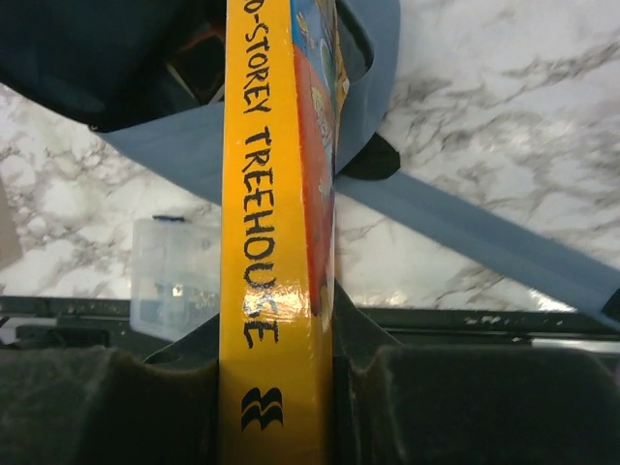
The distance from the camera to the yellow-spined book located at (276, 194) comes out to 8 centimeters.
Straight-line distance, the yellow-spined book located at (276, 194) to the surface at (493, 167): 31 centimeters.
The surface at (181, 321) appears at a camera distance of 44 centimeters.
